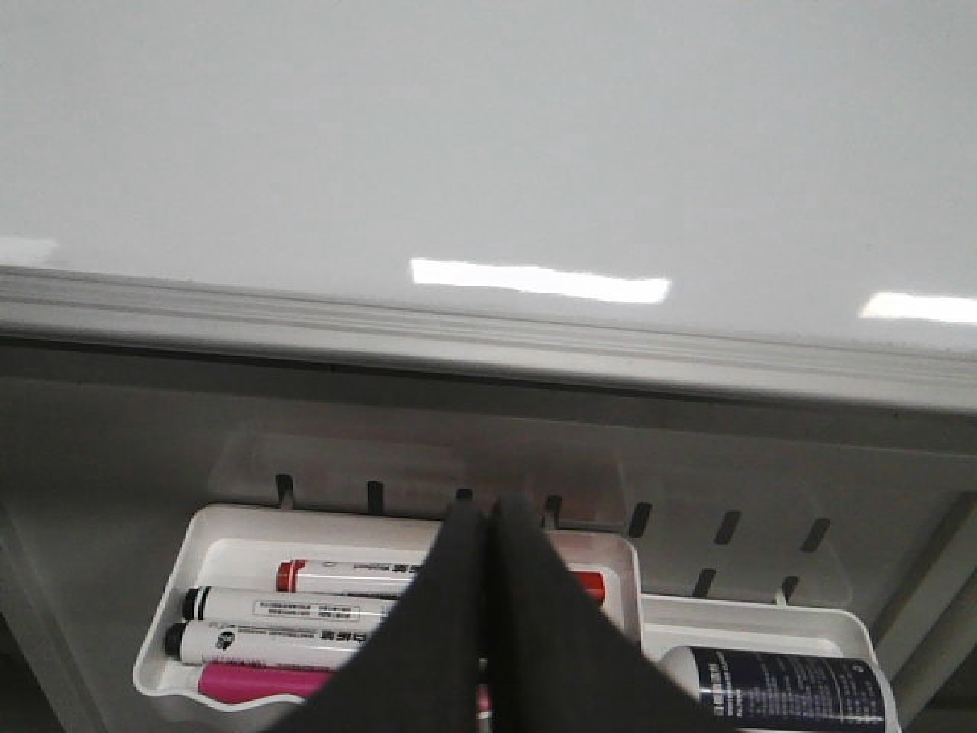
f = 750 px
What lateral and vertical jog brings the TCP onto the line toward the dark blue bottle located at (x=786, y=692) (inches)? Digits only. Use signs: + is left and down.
[-5.0, +7.1]
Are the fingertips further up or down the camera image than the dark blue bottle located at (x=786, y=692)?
up
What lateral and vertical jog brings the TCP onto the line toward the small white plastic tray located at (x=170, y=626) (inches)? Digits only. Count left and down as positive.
[+5.1, +5.6]
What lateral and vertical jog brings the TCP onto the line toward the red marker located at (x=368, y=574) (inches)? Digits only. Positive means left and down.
[+2.1, +5.5]
